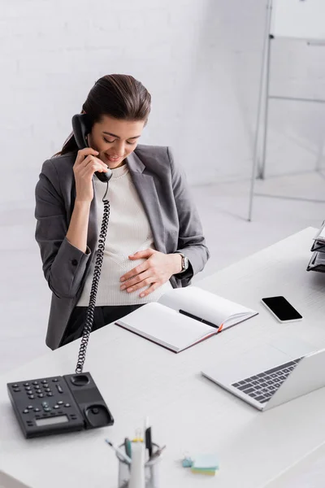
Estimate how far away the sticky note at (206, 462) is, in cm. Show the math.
Edges: (192, 462), (218, 463)
True size across the view ≈ 5.6 cm
Apparent size = √((218 - 192)² + (463 - 462)²) = 26 px
Focal length ≈ 1010 px
Distance = focal length × true size / apparent size = 1010 × 5.6 / 26 = 217.5 cm
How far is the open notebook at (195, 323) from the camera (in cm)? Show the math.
Edges: (116, 324), (256, 313)
True size across the view ≈ 39.6 cm
Apparent size = √((256 - 116)² + (324 - 313)²) = 140 px
Distance = focal length × true size / apparent size = 1010 × 39.6 / 140 = 285.7 cm
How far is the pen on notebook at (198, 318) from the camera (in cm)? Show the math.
Edges: (178, 310), (218, 327)
True size across the view ≈ 12.2 cm
Apparent size = √((218 - 178)² + (327 - 310)²) = 43 px
Distance = focal length × true size / apparent size = 1010 × 12.2 / 43 = 286.6 cm
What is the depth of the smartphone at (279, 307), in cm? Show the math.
Edges: (261, 299), (302, 317)
True size across the view ≈ 12.9 cm
Apparent size = √((302 - 261)² + (317 - 299)²) = 45 px
Distance = focal length × true size / apparent size = 1010 × 12.9 / 45 = 289.5 cm
